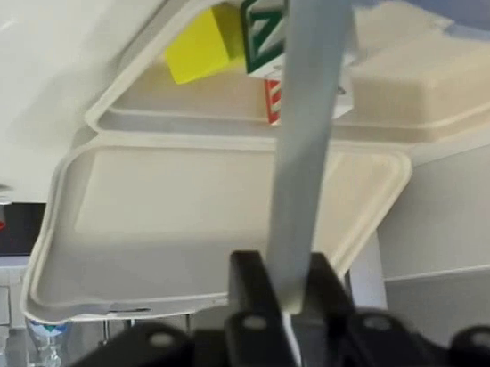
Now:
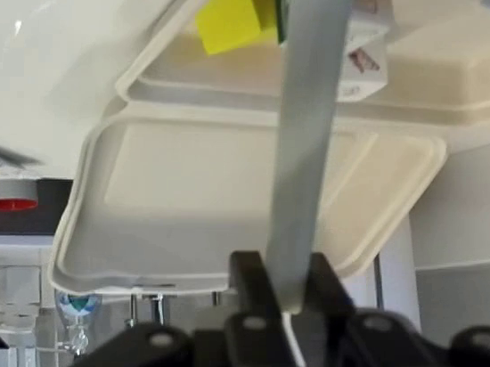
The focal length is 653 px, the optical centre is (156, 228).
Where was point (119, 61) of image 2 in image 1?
[88, 90]
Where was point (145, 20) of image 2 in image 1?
[112, 50]
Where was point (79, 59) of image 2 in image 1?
[46, 88]
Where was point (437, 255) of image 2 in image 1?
[405, 266]
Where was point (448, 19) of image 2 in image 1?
[409, 43]
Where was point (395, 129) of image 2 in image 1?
[361, 149]
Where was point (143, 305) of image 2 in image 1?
[116, 323]
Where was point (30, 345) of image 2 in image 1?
out of view
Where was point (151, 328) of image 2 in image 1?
on the gripper
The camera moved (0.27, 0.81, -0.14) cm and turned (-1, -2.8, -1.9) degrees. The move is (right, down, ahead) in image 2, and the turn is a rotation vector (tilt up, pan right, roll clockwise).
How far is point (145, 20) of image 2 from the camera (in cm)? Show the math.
Match in image 1: (112, 50)
Lens distortion: small
Without the rotation = (112, 50) rotated by (1, 2.8, 1.9) degrees = (150, 37)
Parallax in y = 37 − 20 = 17 px
Pixels from centre = 37 − 228 = -191 px
Depth = (focal length × move down − pixels from centre × move ahead) ÷ parallax = (653 × 0.81 − (-191) × (-0.14)) ÷ 17 = (528.93 − 26.74) ÷ 17 = 502.19 ÷ 17 = 29.5 cm
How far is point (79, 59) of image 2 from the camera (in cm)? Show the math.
Match in image 1: (46, 88)
Lens distortion: small
Without the rotation = (46, 88) rotated by (1, 2.8, 1.9) degrees = (83, 74)
Parallax in y = 74 − 59 = 15 px
Pixels from centre = 74 − 228 = -154 px
Depth = (focal length × move down − pixels from centre × move ahead) ÷ parallax = (653 × 0.81 − (-154) × (-0.14)) ÷ 15 = (528.93 − 21.56) ÷ 15 = 507.37 ÷ 15 = 33.8 cm
